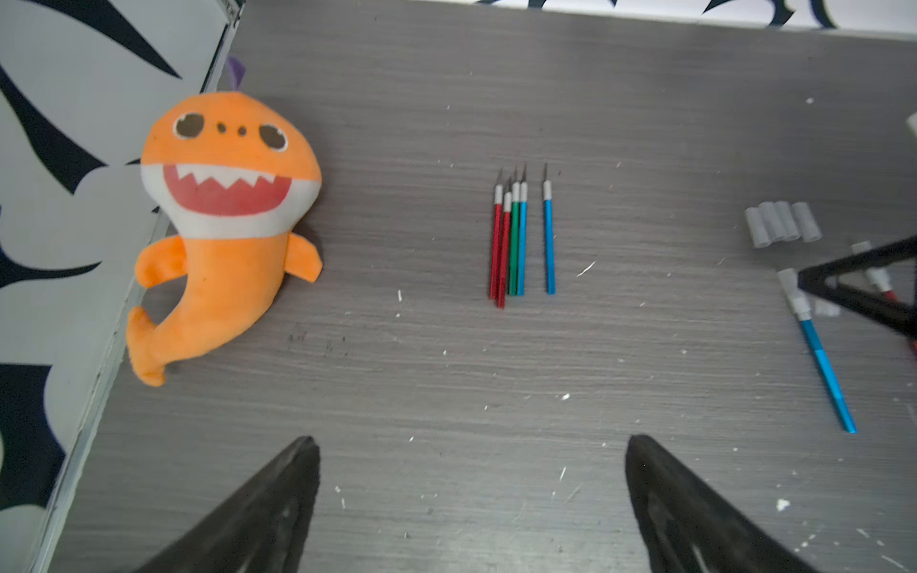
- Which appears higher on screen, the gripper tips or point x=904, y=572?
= The gripper tips.
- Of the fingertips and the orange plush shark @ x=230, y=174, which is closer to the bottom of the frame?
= The fingertips.
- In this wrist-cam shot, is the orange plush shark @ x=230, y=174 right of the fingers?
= No.
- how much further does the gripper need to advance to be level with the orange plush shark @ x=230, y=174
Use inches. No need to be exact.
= 8
